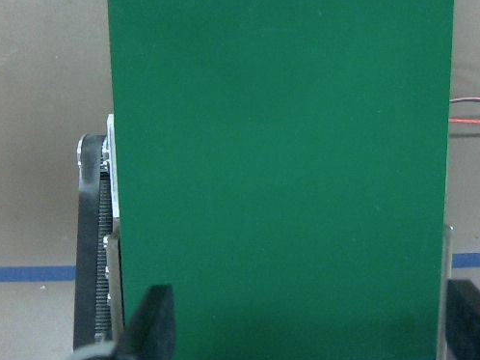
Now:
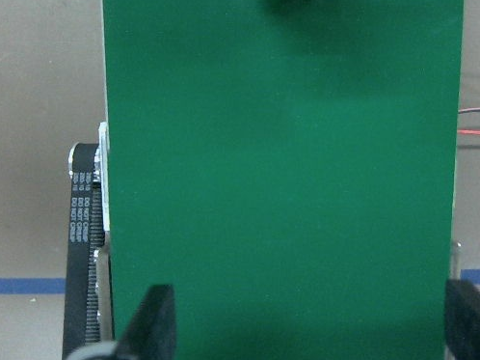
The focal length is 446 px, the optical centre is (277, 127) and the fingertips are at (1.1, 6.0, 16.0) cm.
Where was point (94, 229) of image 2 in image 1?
[103, 215]
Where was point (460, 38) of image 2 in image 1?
[451, 30]
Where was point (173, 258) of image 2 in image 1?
[180, 247]
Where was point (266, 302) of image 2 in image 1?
[265, 295]
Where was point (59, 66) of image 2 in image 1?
[65, 61]
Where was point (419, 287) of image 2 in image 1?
[414, 277]
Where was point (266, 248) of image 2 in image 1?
[267, 240]
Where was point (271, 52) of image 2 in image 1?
[270, 47]
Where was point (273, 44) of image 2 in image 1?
[272, 41]
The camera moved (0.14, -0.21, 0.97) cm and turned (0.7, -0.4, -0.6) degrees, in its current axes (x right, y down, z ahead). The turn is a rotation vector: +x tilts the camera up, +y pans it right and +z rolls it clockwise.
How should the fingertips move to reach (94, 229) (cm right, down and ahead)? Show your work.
Same point in image 1: (103, 215)
Lens distortion: small
Without the rotation = (103, 215) rotated by (-0.7, 0.4, 0.6) degrees = (105, 219)
Shift in x = 105 - 94 = 11 px
Pixels from centre = 105 - 277 = -172 px
Depth = (focal length * move right - pixels from centre * move ahead) / shift = (446 * 0.14 - (-172) * 0.97) / 11 = (62.44 - (-166.84)) / 11 = 229.28 / 11 = 20.8 cm
Right of the camera = (x - centre x) * depth / focal length = (94 - 277) * 20.8 / 446 = -8.5 cm
Down from the camera = (y - centre y) * depth / focal length = (229 - 127) * 20.8 / 446 = 4.8 cm
From the fingertips = (right, down, depth) - fingertips = (-8.5, 4.8, 20.8) - (1.1, 6.0, 16.0) = (-9.6, -1.2, 4.8) cm
Between the fingers? no
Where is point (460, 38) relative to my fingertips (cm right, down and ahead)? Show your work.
Same point in image 1: (451, 30)
Lens distortion: small
Without the rotation = (451, 30) rotated by (-0.7, 0.4, 0.6) degrees = (455, 37)
Shift in x = 455 - 460 = -5 px, too small to triangulate
Estimated depth ≈ 18.3 cm
Right of the camera = (x - centre x) * depth / focal length = (460 - 277) * 18.3 / 446 = 7.5 cm
Down from the camera = (y - centre y) * depth / focal length = (38 - 127) * 18.3 / 446 = -3.7 cm
From the fingertips = (right, down, depth) - fingertips = (7.5, -3.7, 18.3) - (1.1, 6.0, 16.0) = (6.4, -9.7, 2.3) cm
Between the fingers? no
